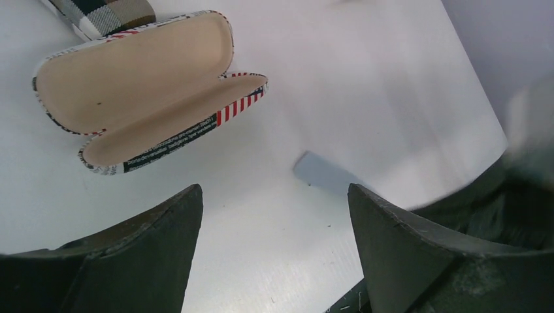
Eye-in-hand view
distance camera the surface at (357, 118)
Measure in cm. 36.7 centimeters
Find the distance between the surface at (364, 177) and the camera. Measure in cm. 34.5 centimeters
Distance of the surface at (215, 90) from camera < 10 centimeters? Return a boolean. False
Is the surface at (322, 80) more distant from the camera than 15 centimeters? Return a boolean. True
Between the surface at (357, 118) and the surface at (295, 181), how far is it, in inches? 5.3 inches
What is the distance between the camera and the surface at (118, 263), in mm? 71 millimeters
